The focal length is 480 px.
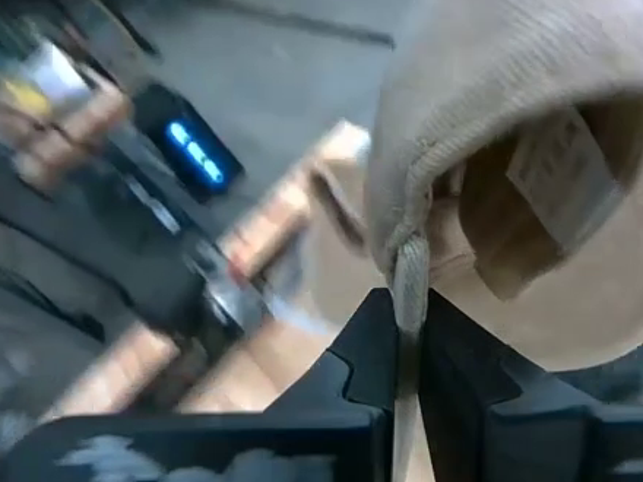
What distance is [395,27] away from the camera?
2678 millimetres

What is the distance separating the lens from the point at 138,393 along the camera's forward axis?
697 mm

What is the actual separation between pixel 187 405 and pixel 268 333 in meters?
0.14

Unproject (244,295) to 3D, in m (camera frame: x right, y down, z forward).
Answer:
(-0.108, 0.078, 0.698)

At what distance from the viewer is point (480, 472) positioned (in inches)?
2.38

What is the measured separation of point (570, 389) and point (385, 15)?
10.179ft

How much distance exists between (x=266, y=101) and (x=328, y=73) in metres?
0.40

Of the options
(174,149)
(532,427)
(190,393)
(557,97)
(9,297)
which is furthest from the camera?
(174,149)

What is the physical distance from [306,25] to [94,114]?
7.026ft

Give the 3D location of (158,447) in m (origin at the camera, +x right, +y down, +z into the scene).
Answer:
(-0.011, 0.015, 0.035)

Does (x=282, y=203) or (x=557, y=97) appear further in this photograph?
(x=282, y=203)

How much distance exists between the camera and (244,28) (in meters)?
3.64

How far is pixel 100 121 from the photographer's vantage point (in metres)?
1.42

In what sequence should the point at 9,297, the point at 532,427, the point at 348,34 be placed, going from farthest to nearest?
the point at 348,34
the point at 9,297
the point at 532,427

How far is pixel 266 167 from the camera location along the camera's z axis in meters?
2.39

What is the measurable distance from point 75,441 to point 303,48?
3.22 m

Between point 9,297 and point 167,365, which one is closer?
point 167,365

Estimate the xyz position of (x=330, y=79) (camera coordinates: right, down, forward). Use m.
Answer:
(0.059, -0.896, 2.624)

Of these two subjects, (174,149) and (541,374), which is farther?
(174,149)

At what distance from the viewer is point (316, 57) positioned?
2867mm

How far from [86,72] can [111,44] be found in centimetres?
327.7

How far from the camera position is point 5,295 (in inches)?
60.96

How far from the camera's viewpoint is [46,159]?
1.40m
